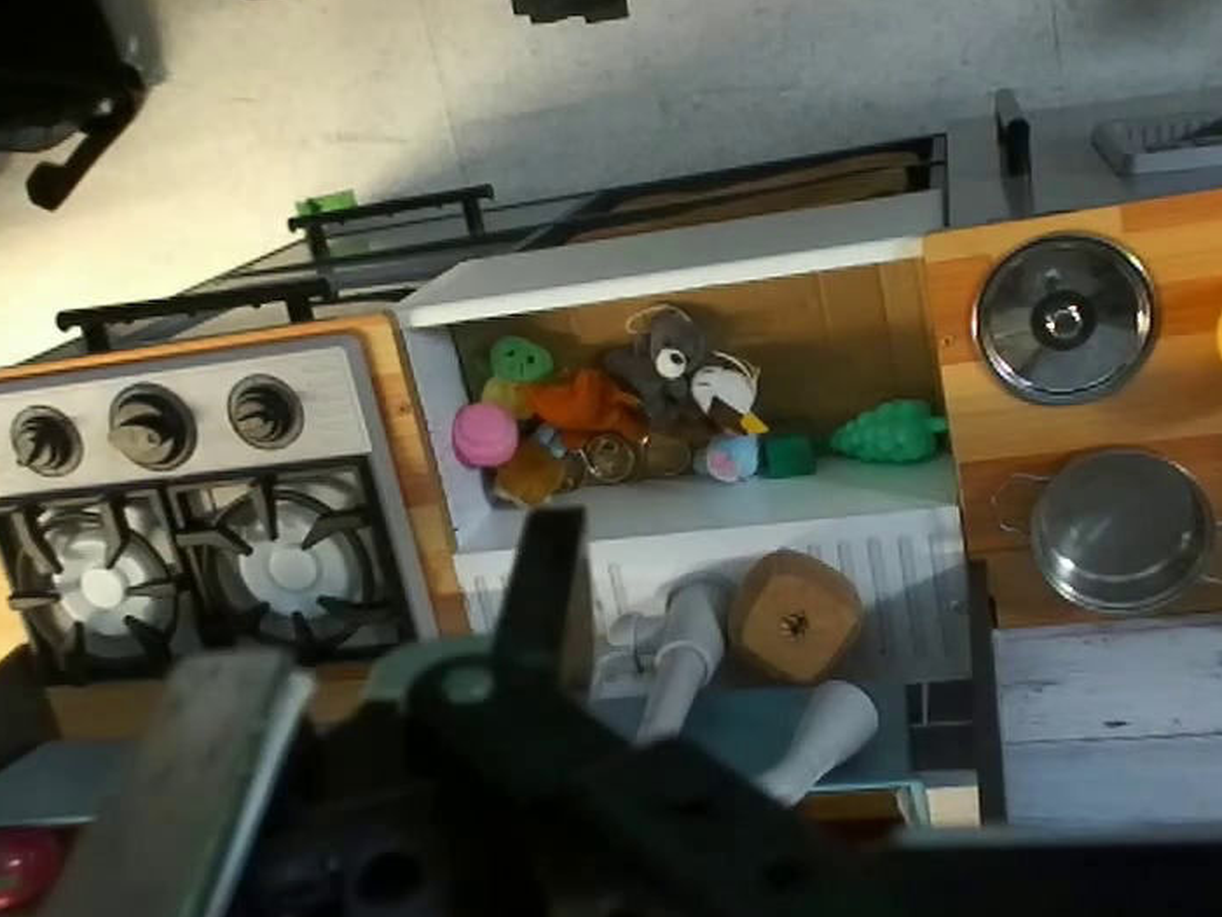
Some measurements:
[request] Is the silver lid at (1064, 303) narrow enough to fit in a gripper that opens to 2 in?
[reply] No
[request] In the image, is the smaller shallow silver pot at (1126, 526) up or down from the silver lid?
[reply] down
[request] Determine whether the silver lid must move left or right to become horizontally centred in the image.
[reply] left
